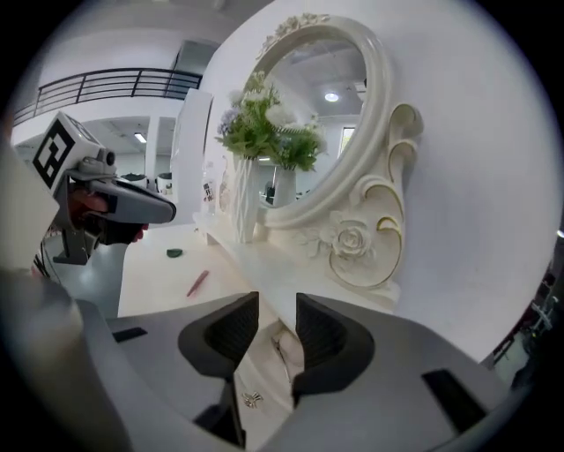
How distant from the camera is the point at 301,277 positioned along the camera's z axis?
0.836 feet

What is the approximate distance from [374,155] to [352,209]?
0.303 ft

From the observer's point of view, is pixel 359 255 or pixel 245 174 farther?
pixel 245 174

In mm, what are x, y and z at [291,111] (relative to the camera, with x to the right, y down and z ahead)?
(22, -222, 205)

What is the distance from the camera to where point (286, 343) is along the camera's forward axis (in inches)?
6.81

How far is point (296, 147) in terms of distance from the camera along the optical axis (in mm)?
335

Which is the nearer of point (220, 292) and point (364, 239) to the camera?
point (364, 239)

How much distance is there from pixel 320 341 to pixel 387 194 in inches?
7.99

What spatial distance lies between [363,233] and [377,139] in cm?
14.7

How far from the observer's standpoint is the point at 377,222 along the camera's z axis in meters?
0.18

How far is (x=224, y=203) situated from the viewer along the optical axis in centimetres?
54.8

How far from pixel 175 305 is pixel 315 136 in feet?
1.72

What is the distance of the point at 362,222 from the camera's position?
0.635ft

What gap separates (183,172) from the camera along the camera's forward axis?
1.06 metres

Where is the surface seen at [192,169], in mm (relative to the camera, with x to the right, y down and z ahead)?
(-855, -572, 1111)

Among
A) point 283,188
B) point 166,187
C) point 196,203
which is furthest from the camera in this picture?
point 166,187

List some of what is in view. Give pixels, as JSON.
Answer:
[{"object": "small cream drawer", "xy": [263, 367]}]

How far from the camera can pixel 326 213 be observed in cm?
23.9
